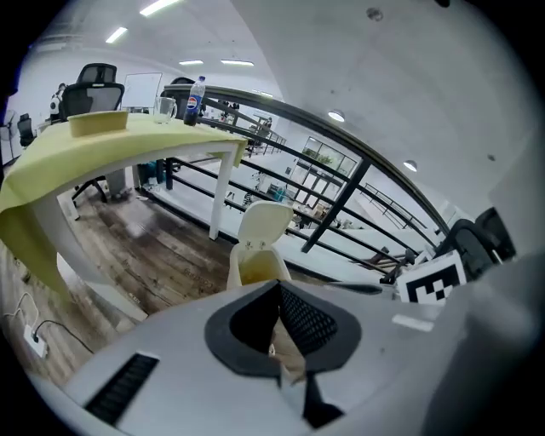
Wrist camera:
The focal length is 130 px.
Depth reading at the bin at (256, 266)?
~66 cm
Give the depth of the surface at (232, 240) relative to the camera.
~99 cm
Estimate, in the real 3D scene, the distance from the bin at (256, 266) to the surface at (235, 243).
~40 cm
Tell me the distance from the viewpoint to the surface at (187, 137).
~29 cm
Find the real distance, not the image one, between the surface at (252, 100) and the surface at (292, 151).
~39 cm
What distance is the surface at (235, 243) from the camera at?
~99 cm
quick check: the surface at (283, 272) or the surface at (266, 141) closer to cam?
the surface at (283, 272)
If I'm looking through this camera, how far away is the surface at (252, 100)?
~58 cm
